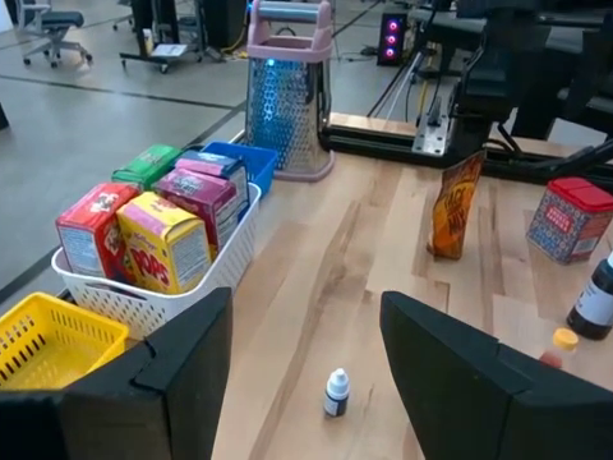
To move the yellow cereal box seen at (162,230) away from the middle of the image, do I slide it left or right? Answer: left
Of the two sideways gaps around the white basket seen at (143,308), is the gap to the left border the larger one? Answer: no
